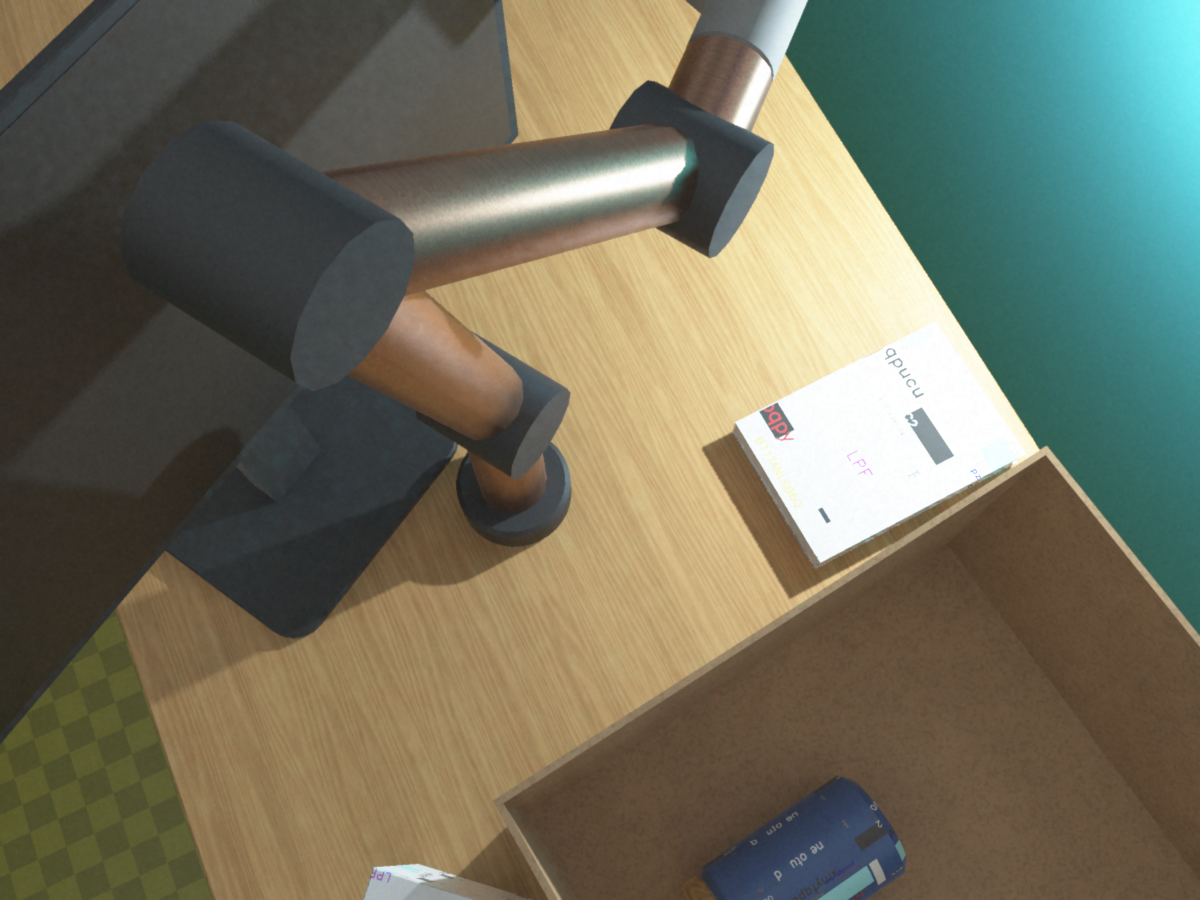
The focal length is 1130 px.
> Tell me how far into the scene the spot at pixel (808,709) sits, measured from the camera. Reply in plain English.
In camera coordinates, the spot at pixel (808,709) has a depth of 866 mm.
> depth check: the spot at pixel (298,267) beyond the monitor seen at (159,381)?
nope
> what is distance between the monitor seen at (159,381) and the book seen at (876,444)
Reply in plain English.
In the real scene, the monitor seen at (159,381) and the book seen at (876,444) are separated by 546 mm, point to point.
